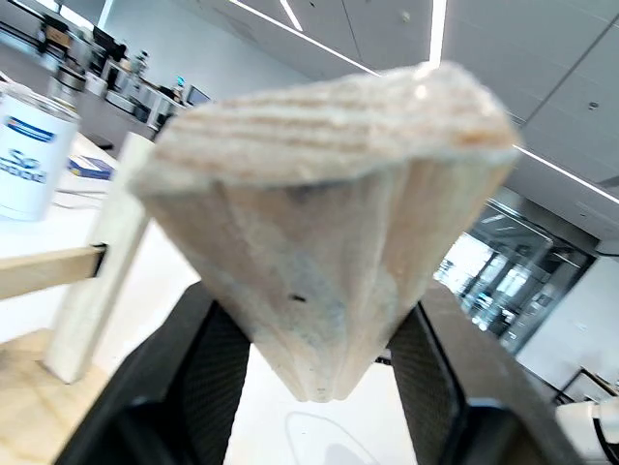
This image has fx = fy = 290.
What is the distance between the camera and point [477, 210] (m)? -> 0.050
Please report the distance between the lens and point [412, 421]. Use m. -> 0.069
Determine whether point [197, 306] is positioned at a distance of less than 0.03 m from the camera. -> no
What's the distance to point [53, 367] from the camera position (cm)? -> 24.8
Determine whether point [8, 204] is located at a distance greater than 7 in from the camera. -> yes
